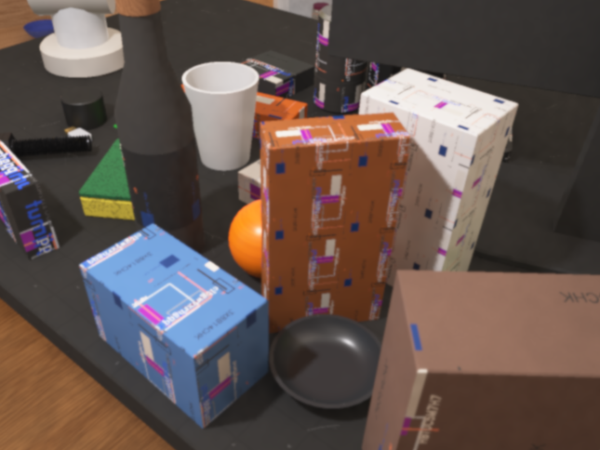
<question>Compute the depth of the bowl at column 326, row 361 in camera coordinates. A rough figure will do.</question>
<answer>Around 16 inches.</answer>
<question>Please report the distance between the lens and the box at column 442, row 166. A rough figure will do.</question>
<answer>Around 16 inches.</answer>
<question>Pick the nearer of the cylinder at column 84, row 108 and point column 72, row 26.</question>
<answer>The cylinder at column 84, row 108.</answer>
